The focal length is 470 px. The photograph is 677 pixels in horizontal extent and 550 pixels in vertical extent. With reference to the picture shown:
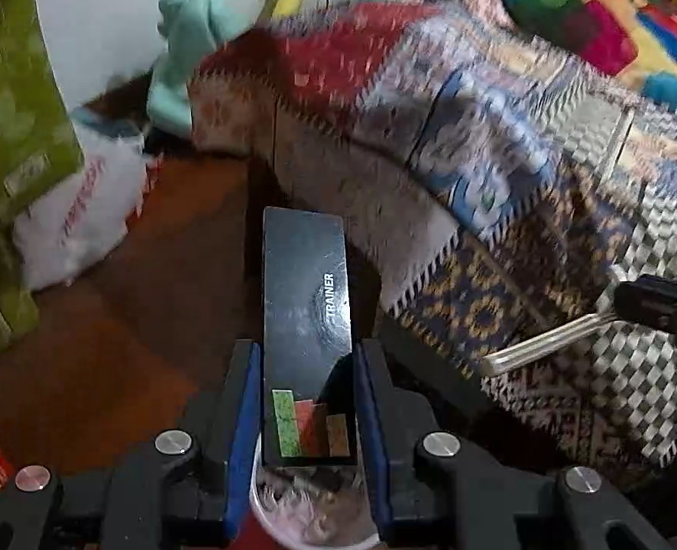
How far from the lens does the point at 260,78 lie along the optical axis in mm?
482

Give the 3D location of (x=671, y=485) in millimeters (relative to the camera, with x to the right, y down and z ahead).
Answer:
(371, 241, 385)

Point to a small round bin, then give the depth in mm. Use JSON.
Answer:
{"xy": [309, 525], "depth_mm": 600}

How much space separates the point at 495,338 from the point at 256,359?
38.2 centimetres

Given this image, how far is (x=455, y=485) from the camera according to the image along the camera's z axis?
0.07 meters

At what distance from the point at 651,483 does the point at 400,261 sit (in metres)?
0.39

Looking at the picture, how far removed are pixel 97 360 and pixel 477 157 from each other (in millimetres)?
649

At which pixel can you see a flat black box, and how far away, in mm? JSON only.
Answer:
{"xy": [306, 296], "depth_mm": 130}

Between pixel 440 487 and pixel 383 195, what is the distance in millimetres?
415

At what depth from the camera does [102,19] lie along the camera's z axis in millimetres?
809

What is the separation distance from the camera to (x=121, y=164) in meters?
0.75

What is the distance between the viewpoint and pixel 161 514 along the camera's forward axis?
0.208 feet

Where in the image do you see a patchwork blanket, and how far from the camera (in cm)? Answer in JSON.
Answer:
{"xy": [577, 143], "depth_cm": 46.1}

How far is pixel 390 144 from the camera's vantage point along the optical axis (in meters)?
0.45

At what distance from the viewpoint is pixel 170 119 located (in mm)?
896

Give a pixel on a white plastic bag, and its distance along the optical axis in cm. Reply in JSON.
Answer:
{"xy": [84, 219], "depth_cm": 71.9}

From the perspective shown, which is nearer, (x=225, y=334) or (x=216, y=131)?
(x=216, y=131)

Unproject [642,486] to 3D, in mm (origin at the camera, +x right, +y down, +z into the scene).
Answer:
(345, 246, 410)

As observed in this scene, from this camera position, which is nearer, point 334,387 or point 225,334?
point 334,387

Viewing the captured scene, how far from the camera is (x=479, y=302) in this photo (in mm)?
437

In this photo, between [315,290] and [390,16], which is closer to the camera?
[315,290]
